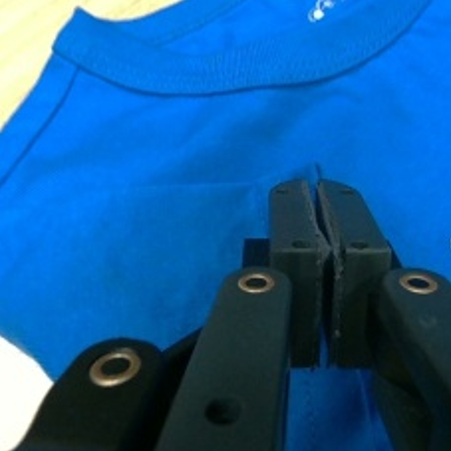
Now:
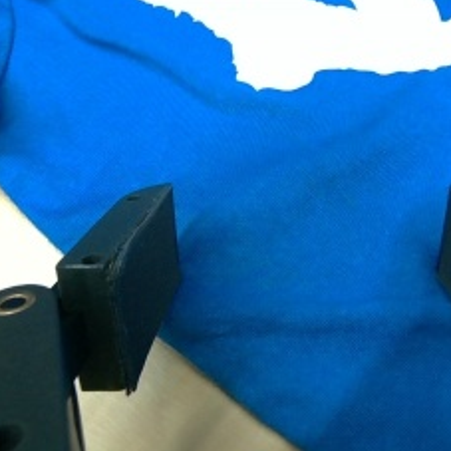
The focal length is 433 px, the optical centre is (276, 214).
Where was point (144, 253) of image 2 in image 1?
on the gripper
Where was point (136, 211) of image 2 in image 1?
on the gripper
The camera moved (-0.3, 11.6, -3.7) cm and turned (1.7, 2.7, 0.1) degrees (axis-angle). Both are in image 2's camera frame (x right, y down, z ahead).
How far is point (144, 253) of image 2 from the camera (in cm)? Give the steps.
Match in image 1: it moves with the camera, so can't triangulate
Depth ≈ 7.6 cm
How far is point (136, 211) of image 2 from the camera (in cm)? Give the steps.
Match in image 1: it moves with the camera, so can't triangulate
Depth ≈ 8.1 cm
